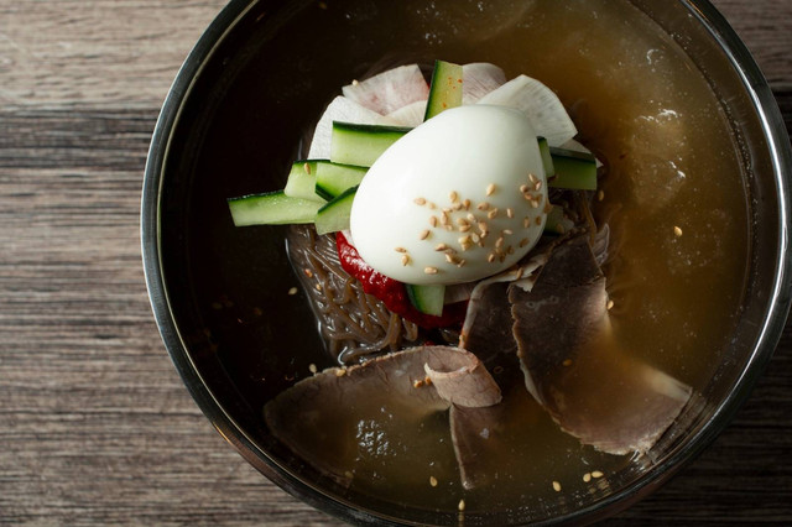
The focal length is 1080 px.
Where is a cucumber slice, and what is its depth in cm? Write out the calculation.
Position in the image: (271, 209)
Edge pixels: (230, 209), (318, 209)
Size in the image = 318 - 230 = 88 px
True size ≈ 2.5 cm
Distance from the camera = focal length · true size / size in the image = 1080 · 2.5 / 88 = 30.7 cm
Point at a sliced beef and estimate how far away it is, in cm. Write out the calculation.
Position in the image: (378, 413)
Edge pixels: (279, 438), (494, 384)
Size in the image = √((494 - 279)² + (438 - 384)²) = 222 px
True size ≈ 6.4 cm
Distance from the camera = focal length · true size / size in the image = 1080 · 6.4 / 222 = 31.1 cm
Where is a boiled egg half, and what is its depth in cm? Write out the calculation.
Position in the image: (454, 199)
Edge pixels: (363, 256), (536, 145)
Size in the image = √((536 - 363)² + (256 - 145)²) = 206 px
True size ≈ 5.5 cm
Distance from the camera = focal length · true size / size in the image = 1080 · 5.5 / 206 = 28.8 cm
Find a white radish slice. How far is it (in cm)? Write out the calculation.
Position in the image: (535, 108)
Edge pixels: (500, 87), (576, 134)
Size in the image = √((576 - 500)² + (134 - 87)²) = 89 px
True size ≈ 2.5 cm
Distance from the camera = focal length · true size / size in the image = 1080 · 2.5 / 89 = 30.3 cm
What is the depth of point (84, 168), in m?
0.359
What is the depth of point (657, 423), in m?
0.317
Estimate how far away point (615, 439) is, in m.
0.316
